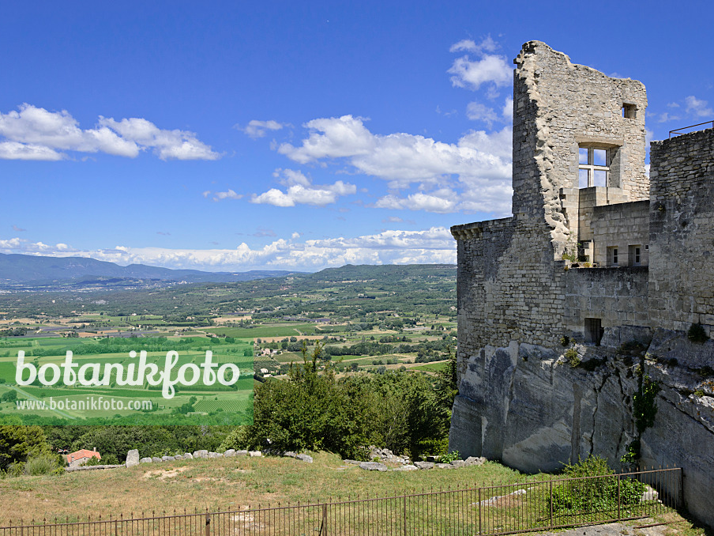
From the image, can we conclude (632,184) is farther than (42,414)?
No

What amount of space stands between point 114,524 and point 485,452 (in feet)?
46.4

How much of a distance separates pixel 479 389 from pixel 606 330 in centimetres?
644

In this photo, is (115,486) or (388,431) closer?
(115,486)

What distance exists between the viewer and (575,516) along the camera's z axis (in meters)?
12.8

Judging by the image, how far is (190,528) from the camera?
13.0 m

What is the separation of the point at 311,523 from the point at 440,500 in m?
3.84

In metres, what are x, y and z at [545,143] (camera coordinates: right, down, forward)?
(6.87, -4.54, 19.43)

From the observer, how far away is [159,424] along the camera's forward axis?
53.2m

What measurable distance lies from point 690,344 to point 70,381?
109ft

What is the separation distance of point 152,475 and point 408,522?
11.0 metres

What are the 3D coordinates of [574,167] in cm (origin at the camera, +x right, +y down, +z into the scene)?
(806, -373, 1976)

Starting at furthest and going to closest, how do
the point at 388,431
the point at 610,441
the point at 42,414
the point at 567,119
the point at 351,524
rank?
1. the point at 42,414
2. the point at 388,431
3. the point at 567,119
4. the point at 610,441
5. the point at 351,524

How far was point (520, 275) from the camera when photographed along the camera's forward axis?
20.0m

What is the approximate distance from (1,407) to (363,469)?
37068mm

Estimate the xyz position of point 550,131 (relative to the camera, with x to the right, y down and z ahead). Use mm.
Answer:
(7117, -5026, 19638)

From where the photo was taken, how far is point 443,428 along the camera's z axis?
1140 inches

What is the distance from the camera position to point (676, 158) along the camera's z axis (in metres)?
14.7

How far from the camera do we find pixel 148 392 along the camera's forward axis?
153ft

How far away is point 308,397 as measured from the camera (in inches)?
962

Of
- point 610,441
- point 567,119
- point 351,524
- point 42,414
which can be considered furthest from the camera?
point 42,414

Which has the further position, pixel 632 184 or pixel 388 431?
pixel 388 431

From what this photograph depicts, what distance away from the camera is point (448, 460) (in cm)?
2226
